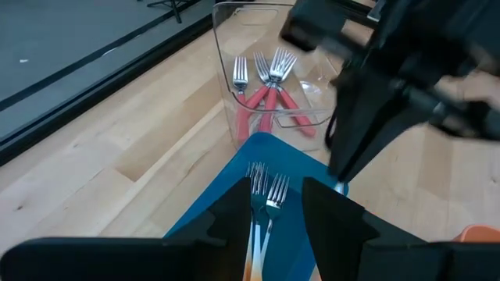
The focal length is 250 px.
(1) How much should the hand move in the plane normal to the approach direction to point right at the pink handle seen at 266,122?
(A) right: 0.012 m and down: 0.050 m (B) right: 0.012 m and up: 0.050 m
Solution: (A) right: 0.012 m and down: 0.050 m
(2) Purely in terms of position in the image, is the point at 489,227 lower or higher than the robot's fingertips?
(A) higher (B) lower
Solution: (B) lower
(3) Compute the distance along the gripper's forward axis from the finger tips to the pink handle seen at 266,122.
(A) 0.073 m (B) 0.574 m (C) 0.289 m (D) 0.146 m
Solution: (C) 0.289 m
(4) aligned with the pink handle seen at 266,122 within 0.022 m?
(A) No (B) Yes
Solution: (A) No
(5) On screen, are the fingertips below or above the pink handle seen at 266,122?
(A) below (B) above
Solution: (A) below
